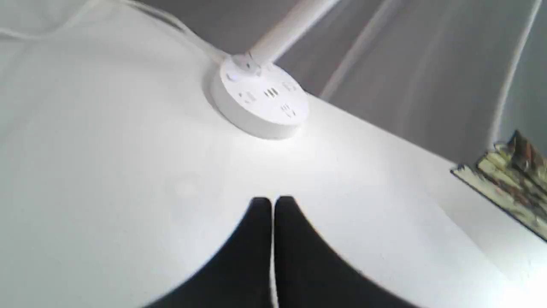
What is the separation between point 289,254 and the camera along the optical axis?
82 millimetres

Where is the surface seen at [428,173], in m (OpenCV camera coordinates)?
(0.261, 0.069, 0.632)

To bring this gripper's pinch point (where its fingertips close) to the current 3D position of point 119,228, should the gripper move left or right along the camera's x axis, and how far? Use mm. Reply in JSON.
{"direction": "left", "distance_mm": 131}

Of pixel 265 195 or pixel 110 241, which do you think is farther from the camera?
pixel 265 195

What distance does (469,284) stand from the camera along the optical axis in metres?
0.494

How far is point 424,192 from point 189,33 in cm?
43.1

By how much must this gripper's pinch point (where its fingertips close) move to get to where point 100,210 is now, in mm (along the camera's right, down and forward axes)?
(-149, 39, 216)

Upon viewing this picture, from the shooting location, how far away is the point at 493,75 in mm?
850

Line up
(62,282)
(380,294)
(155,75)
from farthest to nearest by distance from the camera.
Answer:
(155,75), (62,282), (380,294)

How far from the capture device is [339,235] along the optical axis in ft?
1.469

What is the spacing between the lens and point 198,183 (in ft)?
1.332

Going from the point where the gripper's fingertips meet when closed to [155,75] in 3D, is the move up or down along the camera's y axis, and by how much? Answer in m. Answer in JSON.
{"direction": "up", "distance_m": 0.101}

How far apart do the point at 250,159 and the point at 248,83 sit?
0.116 metres

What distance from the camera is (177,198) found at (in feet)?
1.253

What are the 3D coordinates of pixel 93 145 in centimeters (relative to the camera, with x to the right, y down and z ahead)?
(-17.2, 1.4, 38.0)

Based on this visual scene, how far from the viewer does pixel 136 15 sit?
22.18 inches

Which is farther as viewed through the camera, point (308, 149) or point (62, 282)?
point (308, 149)

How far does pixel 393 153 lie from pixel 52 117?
19.02 inches

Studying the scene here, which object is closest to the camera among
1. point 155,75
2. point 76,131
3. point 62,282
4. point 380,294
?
point 380,294

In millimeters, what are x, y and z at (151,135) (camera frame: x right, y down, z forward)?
(-128, 5, 421)

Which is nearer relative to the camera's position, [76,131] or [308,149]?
[76,131]

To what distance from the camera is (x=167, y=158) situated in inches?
16.12

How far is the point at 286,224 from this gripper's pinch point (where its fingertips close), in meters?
0.027

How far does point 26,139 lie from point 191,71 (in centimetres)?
23.0

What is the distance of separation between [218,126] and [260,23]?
16.6 cm

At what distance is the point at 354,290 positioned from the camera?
0.217ft

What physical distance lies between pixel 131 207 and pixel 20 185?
0.090 metres
